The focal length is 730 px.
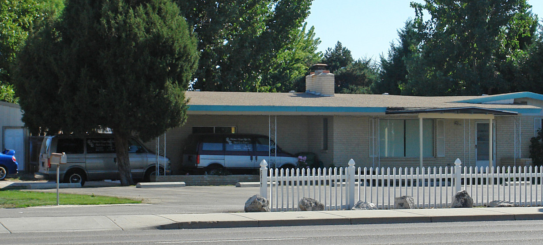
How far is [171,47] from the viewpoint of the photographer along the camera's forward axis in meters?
23.7

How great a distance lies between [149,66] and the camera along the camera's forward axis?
23.4m

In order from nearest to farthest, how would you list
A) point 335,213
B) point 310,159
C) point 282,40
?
point 335,213 → point 310,159 → point 282,40

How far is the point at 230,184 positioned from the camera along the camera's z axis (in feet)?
80.3

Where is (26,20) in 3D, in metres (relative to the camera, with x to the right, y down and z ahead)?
(-16.88, -7.01, 49.63)

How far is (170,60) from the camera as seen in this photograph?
2375cm

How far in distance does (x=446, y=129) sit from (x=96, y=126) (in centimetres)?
1412

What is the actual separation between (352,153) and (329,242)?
1691 centimetres

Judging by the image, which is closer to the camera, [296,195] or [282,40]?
[296,195]

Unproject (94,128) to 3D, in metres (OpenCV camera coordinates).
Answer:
(-5.86, 0.20, 23.85)

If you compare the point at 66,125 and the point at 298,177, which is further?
the point at 66,125

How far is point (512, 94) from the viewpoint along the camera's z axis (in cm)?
3053

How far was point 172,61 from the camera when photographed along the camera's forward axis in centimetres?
2386

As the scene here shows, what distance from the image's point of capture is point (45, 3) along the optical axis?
53.9 meters

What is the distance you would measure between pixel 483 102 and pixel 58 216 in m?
21.9

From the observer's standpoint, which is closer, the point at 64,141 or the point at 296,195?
the point at 296,195

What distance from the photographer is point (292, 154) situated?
27.7 m

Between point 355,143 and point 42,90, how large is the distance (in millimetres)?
11912

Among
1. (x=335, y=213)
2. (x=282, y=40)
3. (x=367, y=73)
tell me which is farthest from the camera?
(x=367, y=73)

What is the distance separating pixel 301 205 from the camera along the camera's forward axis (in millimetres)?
16364

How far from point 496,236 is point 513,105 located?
18178 mm

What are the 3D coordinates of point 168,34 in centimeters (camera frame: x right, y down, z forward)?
(-336, -286, 2361)

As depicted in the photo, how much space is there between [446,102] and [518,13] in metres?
19.8
